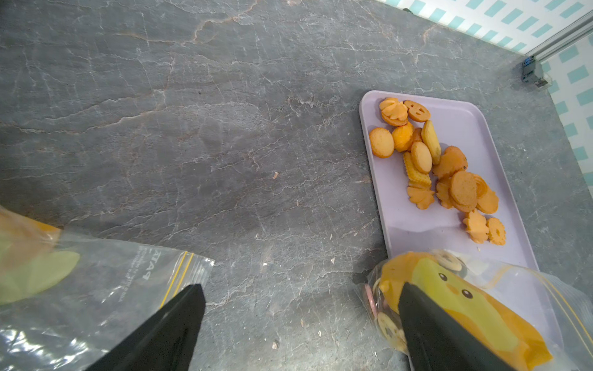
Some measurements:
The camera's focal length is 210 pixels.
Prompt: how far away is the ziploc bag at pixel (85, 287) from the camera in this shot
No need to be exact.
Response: Approximately 164 mm.

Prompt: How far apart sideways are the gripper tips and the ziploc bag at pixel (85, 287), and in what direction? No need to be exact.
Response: About 170 mm left, I think.

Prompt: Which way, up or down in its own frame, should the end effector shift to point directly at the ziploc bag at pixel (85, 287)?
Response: The gripper should go down.

